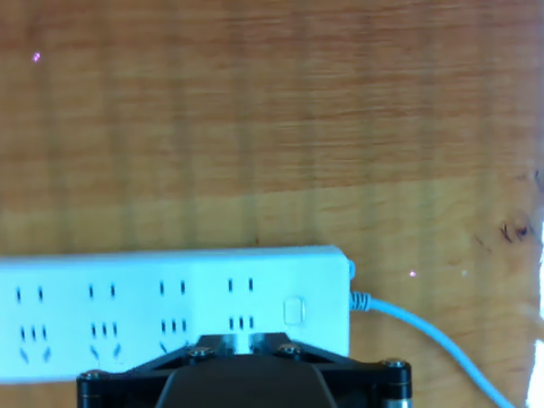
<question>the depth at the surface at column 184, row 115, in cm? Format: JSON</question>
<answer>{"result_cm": 31.8}</answer>
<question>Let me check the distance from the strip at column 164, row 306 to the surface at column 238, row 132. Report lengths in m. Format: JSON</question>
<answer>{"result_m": 0.118}</answer>
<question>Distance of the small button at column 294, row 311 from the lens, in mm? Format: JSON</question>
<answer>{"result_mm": 319}</answer>
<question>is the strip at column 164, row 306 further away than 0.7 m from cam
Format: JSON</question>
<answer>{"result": false}</answer>
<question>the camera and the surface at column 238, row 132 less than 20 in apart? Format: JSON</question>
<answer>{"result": true}</answer>
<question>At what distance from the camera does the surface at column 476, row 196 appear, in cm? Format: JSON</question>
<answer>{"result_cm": 35.2}</answer>
